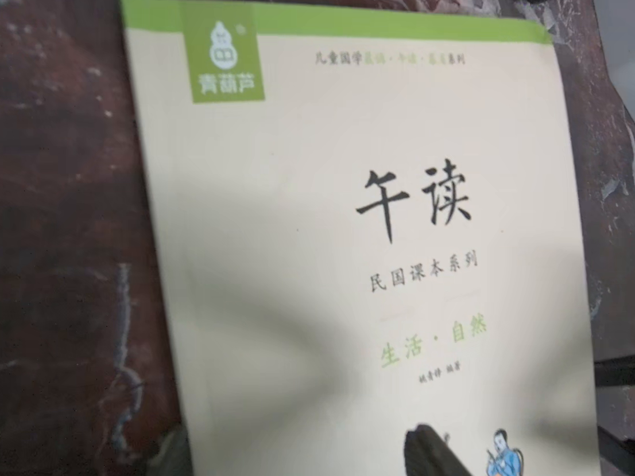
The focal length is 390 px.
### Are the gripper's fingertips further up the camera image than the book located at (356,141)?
No.

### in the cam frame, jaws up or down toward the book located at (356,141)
Up from the camera's view.

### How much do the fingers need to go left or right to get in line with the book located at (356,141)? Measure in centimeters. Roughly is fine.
2 cm to the right.

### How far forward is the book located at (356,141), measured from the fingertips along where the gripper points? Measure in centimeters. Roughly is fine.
I'd say 6 cm.

